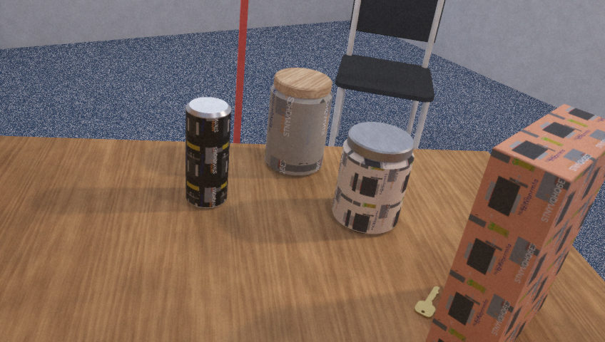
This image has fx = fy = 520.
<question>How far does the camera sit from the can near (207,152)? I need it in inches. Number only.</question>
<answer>24.0</answer>
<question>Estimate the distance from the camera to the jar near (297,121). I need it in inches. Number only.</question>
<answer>27.4</answer>
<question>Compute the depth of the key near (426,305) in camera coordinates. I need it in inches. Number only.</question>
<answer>21.7</answer>
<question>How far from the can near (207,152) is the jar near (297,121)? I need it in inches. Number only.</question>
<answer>5.7</answer>
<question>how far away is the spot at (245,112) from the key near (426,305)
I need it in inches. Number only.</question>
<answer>98.0</answer>
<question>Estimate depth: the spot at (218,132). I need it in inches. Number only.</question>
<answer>23.7</answer>
